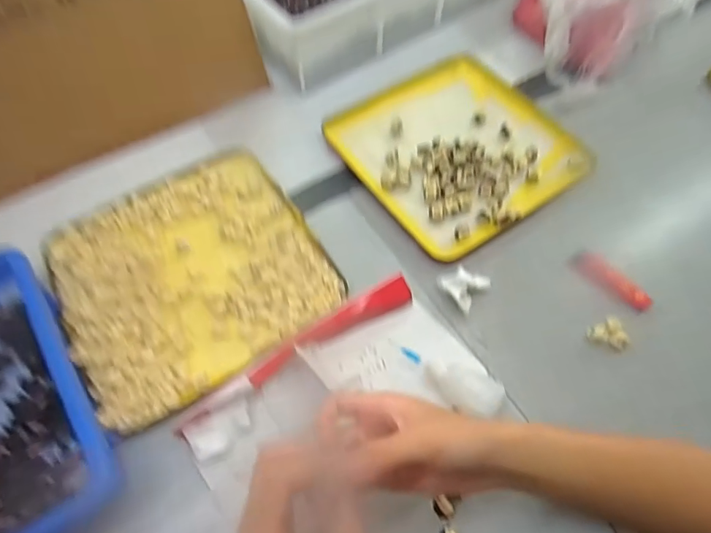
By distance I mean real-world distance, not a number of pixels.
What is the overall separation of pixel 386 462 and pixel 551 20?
52.9cm

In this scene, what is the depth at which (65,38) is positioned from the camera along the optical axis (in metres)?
0.44

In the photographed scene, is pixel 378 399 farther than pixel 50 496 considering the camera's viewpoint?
No

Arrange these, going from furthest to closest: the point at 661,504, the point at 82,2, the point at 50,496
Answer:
the point at 82,2 > the point at 50,496 > the point at 661,504

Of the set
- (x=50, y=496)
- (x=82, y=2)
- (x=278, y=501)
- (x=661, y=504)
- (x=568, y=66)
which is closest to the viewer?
(x=278, y=501)

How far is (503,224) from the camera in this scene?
465mm

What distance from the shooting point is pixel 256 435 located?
36.9 centimetres

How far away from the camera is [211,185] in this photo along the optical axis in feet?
1.59

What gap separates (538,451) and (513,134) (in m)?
0.36

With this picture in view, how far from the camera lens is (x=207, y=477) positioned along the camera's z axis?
34.9 cm

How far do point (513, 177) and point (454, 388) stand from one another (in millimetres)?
252

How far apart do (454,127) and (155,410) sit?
1.474 feet

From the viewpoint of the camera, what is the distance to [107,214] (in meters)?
0.46

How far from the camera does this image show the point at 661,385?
38.5 centimetres

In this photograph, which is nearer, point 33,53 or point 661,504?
point 661,504

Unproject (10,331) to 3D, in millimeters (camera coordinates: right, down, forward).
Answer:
(-320, 61, 405)

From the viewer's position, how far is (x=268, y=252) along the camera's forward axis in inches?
17.50

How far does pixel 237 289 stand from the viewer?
42.5 cm

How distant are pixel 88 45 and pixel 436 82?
402 millimetres

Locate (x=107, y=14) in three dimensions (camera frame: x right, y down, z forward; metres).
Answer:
(-0.254, -0.258, 0.448)

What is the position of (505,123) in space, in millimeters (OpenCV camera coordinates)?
(179, -170, 521)

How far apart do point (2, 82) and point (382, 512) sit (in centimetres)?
53.2

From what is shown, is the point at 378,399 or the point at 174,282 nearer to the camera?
the point at 378,399
